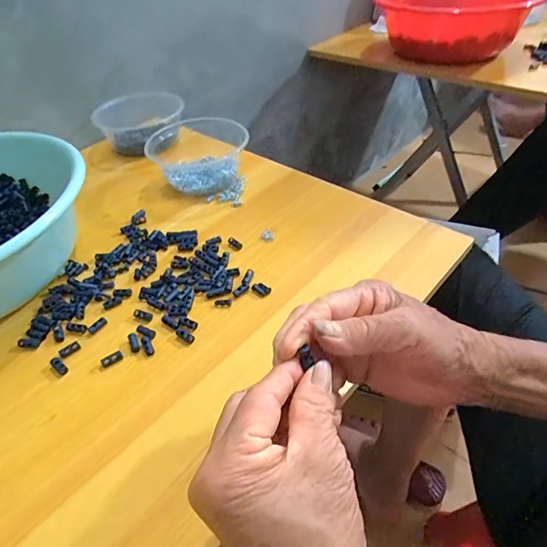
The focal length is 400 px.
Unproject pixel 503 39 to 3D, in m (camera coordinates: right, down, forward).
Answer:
(0.466, -0.474, 0.815)

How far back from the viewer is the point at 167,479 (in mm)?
285

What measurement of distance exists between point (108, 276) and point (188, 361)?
6.01 inches

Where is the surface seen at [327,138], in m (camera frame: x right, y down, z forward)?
(0.175, -0.440, 1.310)

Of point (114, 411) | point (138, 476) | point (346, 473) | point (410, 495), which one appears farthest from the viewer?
point (410, 495)

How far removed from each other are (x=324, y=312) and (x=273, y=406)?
2.69 inches

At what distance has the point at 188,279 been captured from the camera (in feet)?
1.390

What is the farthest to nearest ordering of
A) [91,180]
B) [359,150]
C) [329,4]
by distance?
[359,150] → [329,4] → [91,180]

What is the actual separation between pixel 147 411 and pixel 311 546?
0.199 meters

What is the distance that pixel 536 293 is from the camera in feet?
3.407

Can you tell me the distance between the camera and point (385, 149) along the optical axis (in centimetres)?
150.4

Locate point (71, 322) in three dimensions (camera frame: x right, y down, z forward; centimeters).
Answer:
(-19.8, 4.8, 39.3)

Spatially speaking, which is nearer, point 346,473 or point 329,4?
point 346,473

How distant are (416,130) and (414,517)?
132.0 cm

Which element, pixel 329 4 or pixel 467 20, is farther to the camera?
pixel 329 4

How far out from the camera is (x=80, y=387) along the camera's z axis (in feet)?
1.125

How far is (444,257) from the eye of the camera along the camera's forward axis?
0.437 m

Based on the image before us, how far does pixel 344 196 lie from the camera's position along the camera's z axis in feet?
1.726

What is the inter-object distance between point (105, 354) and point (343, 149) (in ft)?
3.898

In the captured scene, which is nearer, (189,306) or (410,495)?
(189,306)

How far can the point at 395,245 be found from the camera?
459 millimetres

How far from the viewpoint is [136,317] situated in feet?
1.290

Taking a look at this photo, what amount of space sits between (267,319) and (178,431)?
5.05 inches
